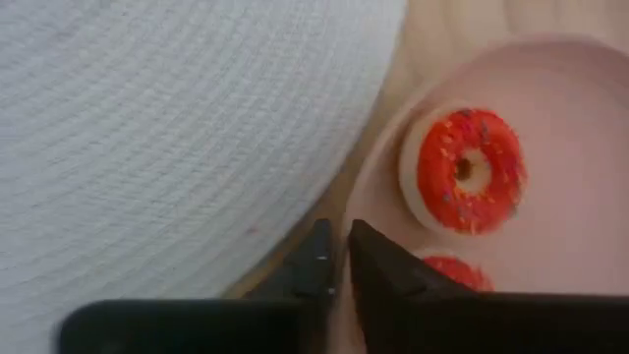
- What's the range from the camera to the salmon-pink plate? Tell me briefly.
- 5.6 inches, roughly.
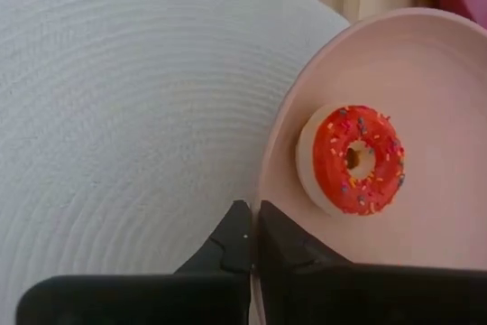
- What's the range from the camera to the donut? Tell me briefly.
- 4.8 inches, roughly.
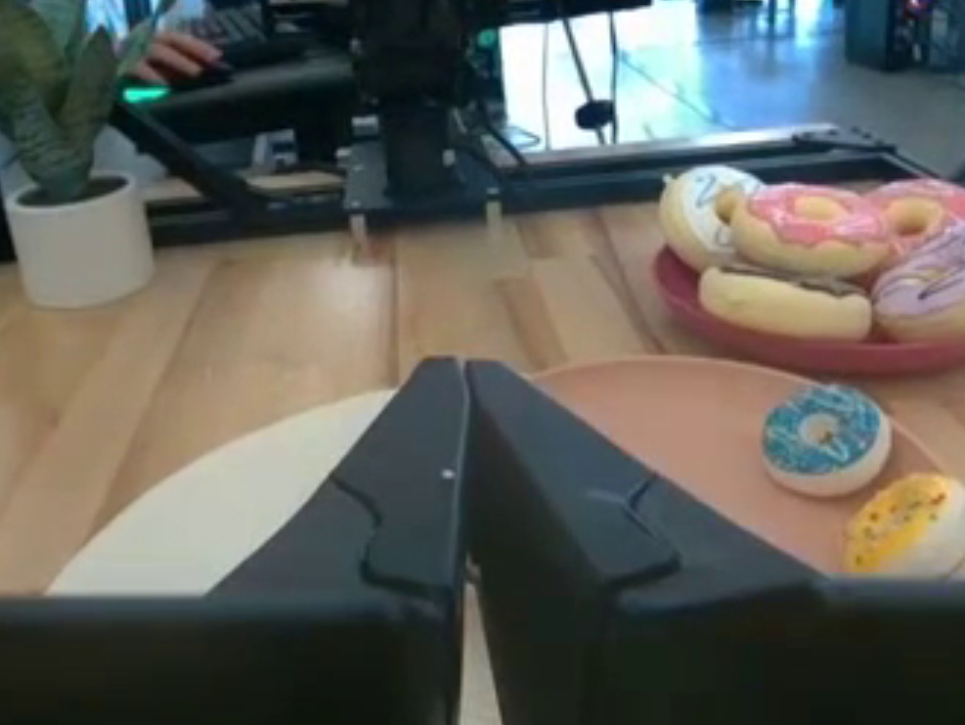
- What's the range from the camera to the salmon-pink plate at column 819, row 359? Tell me briefly.
- 18.2 inches, roughly.
